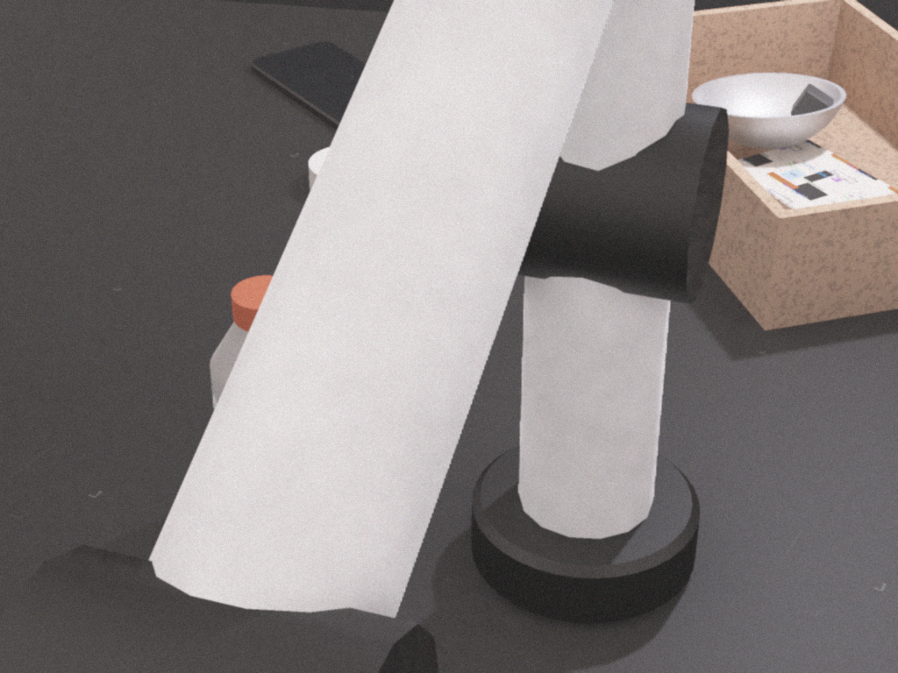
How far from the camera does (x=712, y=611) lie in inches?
29.49

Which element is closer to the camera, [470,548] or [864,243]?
[470,548]

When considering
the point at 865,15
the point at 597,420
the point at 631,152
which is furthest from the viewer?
the point at 865,15

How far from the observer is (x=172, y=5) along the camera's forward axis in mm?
1382

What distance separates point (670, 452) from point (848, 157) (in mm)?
375

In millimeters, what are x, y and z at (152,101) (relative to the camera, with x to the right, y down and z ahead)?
(-224, -177, 1220)

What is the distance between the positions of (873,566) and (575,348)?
204 millimetres

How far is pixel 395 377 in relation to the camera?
407mm

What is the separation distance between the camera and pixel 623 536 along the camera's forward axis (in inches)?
29.12

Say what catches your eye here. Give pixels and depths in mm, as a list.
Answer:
- cube (811, 101): 1073 mm

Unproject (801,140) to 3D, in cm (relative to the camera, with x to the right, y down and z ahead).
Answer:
(23.4, -13.0, 107.4)

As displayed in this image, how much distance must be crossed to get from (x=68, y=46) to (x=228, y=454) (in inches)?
38.59

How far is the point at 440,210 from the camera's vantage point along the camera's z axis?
0.429 metres

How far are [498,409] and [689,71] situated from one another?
410 millimetres

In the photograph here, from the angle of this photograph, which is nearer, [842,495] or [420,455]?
[420,455]

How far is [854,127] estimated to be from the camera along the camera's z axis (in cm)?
117.3

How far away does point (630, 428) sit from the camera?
71.0cm

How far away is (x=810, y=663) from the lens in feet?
2.363
